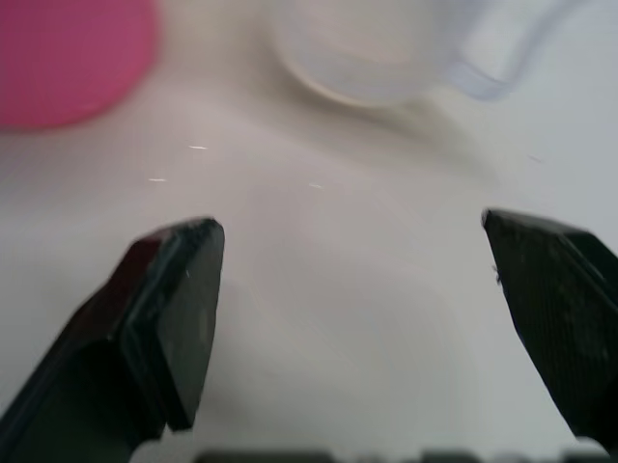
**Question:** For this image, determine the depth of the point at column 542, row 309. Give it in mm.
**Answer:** 73 mm.

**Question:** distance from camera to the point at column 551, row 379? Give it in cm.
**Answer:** 7.1 cm.

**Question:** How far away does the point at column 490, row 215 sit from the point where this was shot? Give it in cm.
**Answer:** 9.8 cm.

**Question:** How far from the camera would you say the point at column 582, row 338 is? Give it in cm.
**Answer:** 6.3 cm.

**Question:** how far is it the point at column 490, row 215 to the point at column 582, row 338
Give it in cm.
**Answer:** 4.2 cm.

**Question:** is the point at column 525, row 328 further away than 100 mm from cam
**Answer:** No.

